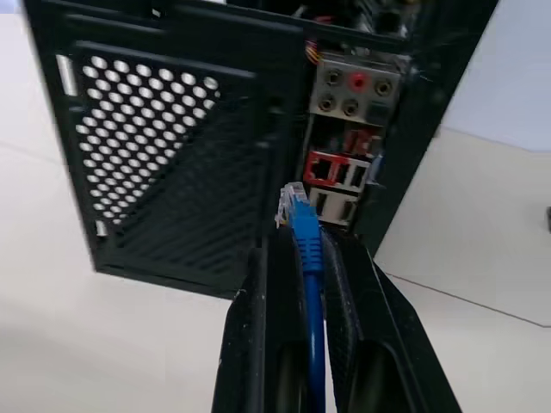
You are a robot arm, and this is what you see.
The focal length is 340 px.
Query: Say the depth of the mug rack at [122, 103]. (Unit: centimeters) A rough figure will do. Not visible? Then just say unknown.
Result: unknown
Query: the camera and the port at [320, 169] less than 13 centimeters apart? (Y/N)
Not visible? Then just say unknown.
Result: N
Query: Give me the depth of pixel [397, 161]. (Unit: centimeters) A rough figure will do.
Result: about 18 centimeters
